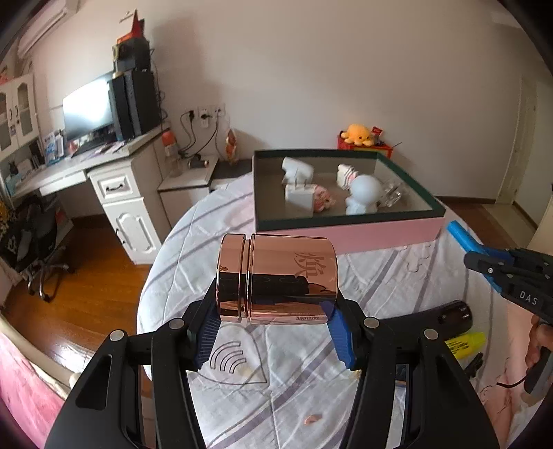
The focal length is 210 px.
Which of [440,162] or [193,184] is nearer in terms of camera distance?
[193,184]

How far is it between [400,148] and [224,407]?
1768mm

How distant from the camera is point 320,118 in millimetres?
1213

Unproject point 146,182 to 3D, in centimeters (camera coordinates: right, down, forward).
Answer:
(-61.8, -22.1, 90.4)

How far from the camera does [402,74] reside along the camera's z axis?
3.213ft

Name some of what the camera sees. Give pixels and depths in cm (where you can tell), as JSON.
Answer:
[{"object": "blue highlighter", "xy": [463, 237]}, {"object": "rose-gold metal can", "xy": [277, 278], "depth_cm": 9.1}, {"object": "striped bedsheet", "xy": [363, 283], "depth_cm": 22.1}]

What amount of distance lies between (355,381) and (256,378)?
84 millimetres

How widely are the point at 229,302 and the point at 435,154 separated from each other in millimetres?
2039

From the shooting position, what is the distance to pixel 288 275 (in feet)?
0.301

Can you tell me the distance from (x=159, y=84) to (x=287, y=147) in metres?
0.952

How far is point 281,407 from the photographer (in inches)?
4.86

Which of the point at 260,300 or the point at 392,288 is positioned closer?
the point at 260,300

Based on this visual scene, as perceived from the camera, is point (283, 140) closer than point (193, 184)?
No

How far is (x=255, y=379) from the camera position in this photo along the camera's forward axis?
14.4cm

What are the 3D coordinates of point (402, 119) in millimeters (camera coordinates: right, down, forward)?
(962, -793, 1197)

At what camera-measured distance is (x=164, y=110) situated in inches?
42.41

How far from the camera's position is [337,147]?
4.395 ft

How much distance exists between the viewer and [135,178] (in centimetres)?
80.7
